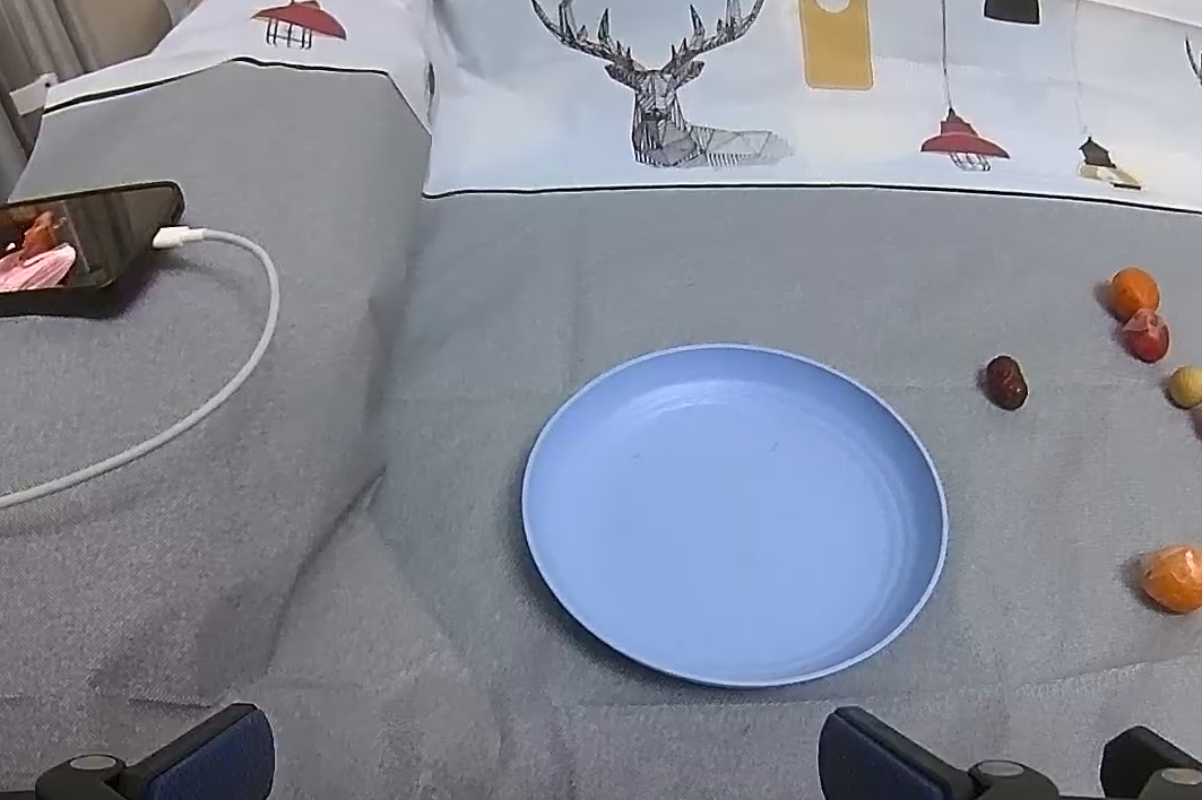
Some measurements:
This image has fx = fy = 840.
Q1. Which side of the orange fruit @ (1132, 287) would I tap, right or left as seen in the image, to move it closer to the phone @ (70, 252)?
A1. Right.

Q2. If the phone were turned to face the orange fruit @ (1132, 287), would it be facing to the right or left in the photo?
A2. Right.

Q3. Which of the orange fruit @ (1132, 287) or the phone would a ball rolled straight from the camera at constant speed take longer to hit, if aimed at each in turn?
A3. The orange fruit.

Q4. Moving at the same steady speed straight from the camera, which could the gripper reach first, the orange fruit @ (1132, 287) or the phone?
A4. The phone.

